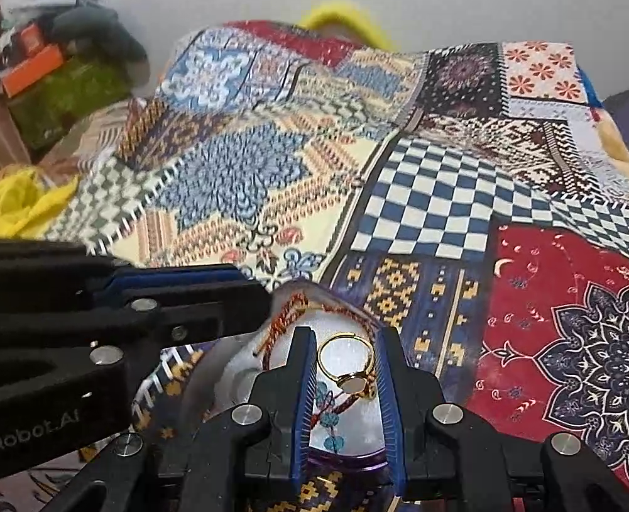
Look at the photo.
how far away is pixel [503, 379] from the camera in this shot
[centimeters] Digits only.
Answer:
15.7
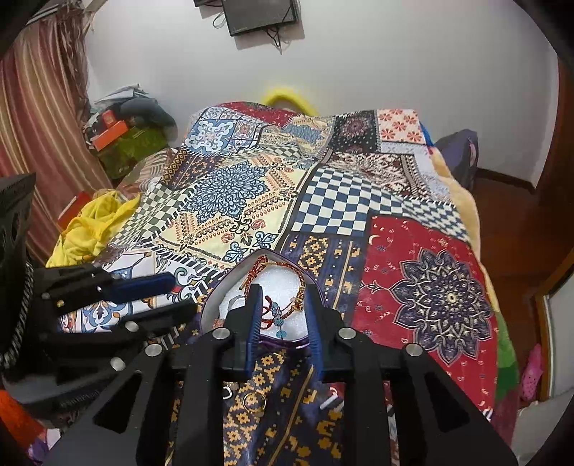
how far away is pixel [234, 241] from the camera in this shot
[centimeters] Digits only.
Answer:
25.8
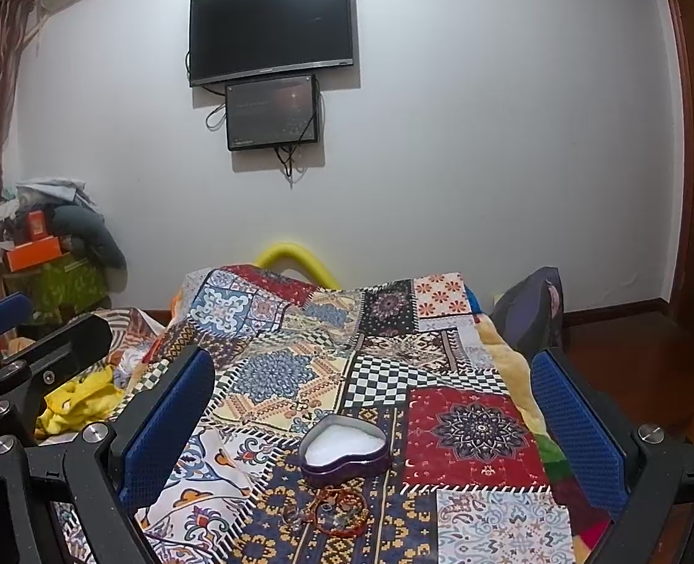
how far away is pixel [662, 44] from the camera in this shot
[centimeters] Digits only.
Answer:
119.7
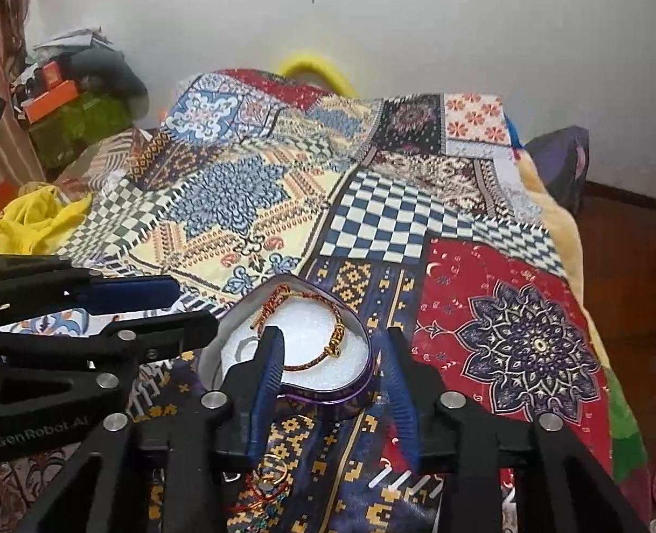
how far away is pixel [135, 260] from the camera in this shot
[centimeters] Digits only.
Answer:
27.7
